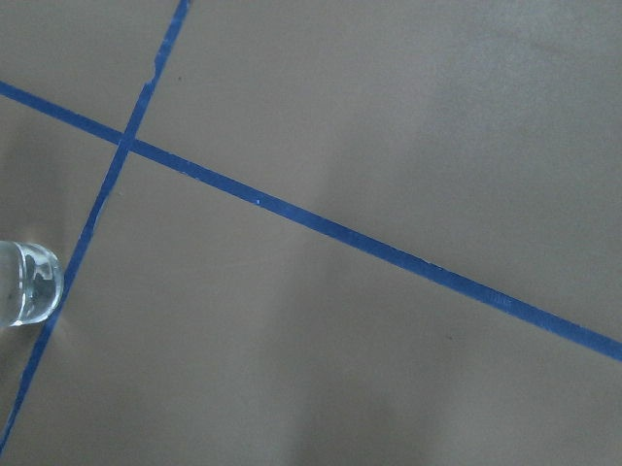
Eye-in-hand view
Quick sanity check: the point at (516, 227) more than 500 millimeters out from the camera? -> No
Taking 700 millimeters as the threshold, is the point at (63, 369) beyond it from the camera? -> No
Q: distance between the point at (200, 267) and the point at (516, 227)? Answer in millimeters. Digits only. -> 207
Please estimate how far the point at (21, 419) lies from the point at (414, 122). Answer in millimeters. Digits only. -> 357
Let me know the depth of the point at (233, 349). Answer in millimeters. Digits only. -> 304
